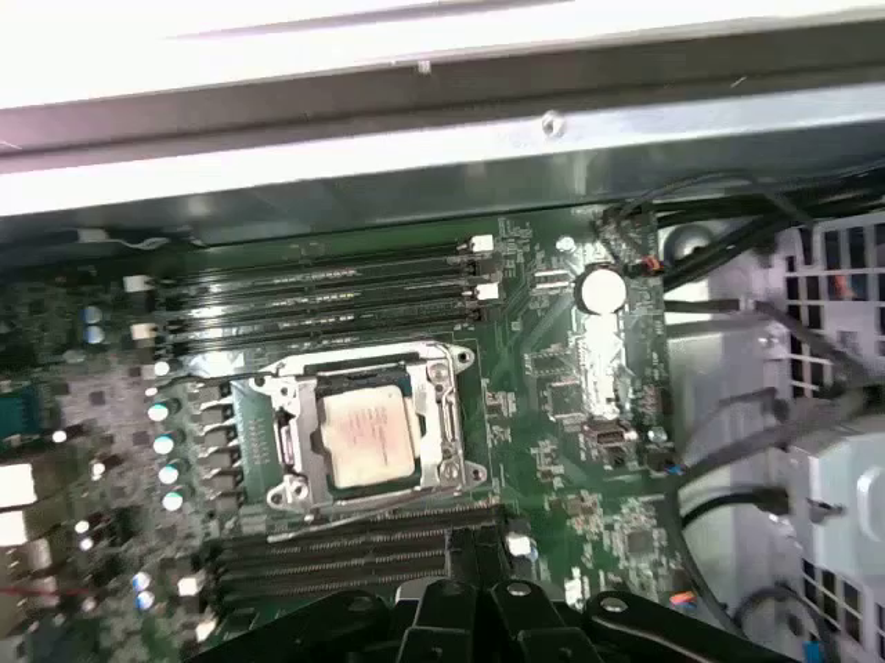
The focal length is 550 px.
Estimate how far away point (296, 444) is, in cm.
24.7
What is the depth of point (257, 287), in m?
0.248
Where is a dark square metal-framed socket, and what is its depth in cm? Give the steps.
Location: (362, 431)
Opposite edges: (276, 438), (457, 417)
Span in pixels = sqrt((457 - 276)**2 + (438 - 417)**2) = 182 px
Actual span ~ 8.4 cm
Depth = focal length * actual span / span in pixels = 550 * 8.4 / 182 = 25.4 cm
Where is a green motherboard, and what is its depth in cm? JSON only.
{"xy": [553, 402], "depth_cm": 26.1}
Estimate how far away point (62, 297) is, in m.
0.247
